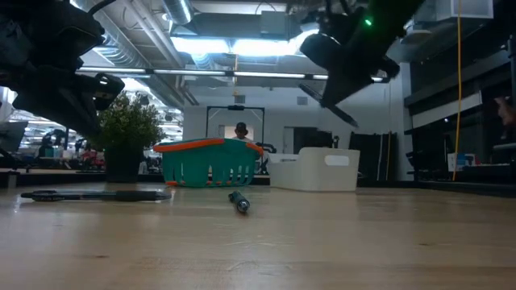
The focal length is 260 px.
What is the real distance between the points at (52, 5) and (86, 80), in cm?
8.0
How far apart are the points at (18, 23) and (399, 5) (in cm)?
42.4
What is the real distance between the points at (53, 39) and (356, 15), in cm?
35.9
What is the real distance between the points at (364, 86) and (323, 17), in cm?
11.5
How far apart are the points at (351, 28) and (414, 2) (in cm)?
7.5
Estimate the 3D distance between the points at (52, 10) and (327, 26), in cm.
32.4
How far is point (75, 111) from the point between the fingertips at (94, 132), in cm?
2.8
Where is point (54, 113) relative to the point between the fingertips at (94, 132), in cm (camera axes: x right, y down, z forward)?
-3.7, -1.9, -1.0
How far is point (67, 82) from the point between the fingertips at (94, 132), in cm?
6.1
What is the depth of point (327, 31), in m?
0.382
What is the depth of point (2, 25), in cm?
28.5
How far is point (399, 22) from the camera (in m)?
0.319
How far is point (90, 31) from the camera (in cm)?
29.3
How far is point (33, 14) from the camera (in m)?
0.357
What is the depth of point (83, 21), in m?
0.289
